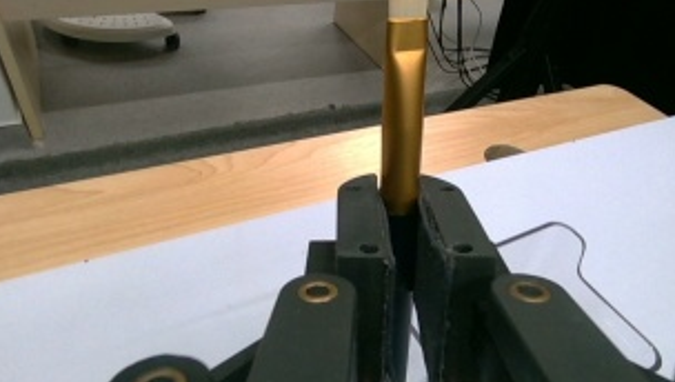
shallower of the surface at (542, 265) and the surface at (289, 69) = The surface at (542, 265)
straight-line distance the surface at (85, 34) to the surface at (207, 116) = 0.52 meters
true distance the surface at (542, 265) to the surface at (47, 134) = 1.40 meters
3D dist the surface at (347, 107) to the surface at (567, 243) = 1.40 meters
the surface at (567, 243) z distance from camera = 0.19 meters
distance camera to the surface at (47, 134) = 1.29 meters
the surface at (85, 34) camera depth = 1.54 meters
the surface at (207, 116) z distance from camera = 1.43 meters
